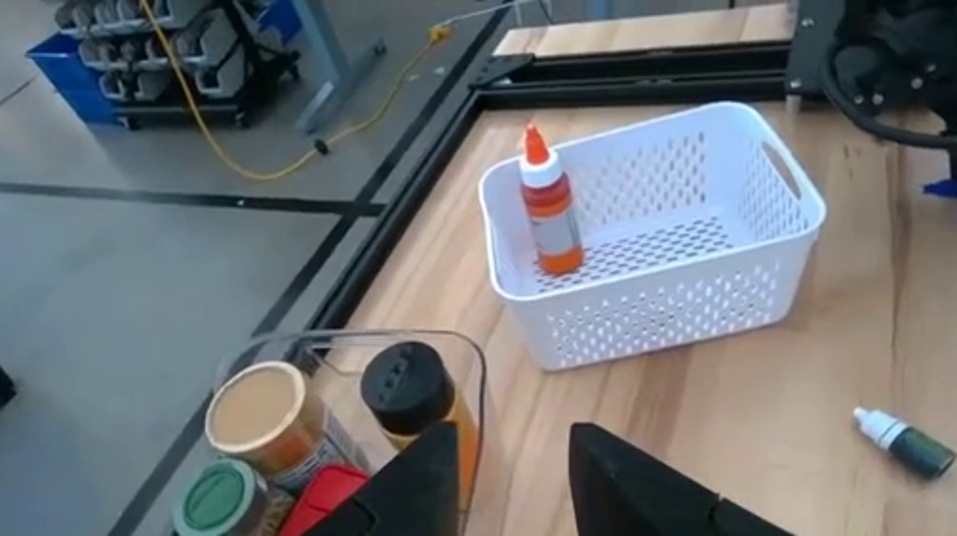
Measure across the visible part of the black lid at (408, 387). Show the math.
Real size ~ 4.0 cm
Edges: (372, 408), (443, 367)
Size in pixels = sqrt((443 - 372)**2 + (408 - 367)**2) = 82 px
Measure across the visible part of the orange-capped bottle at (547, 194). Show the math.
Real size ~ 11.5 cm
Edges: (530, 124), (566, 272)
Size in pixels = sqrt((566 - 530)**2 + (272 - 124)**2) = 152 px
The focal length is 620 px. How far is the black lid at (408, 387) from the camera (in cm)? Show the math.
Distance from the camera = focal length * real size / size in pixels = 620 * 4.0 / 82 = 30.2 cm
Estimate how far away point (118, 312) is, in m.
2.139
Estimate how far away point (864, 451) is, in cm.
33.6
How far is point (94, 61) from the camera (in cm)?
286.8
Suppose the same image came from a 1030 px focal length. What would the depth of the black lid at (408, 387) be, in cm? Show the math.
Distance from the camera = focal length * real size / size in pixels = 1030 * 4.0 / 82 = 50.2 cm
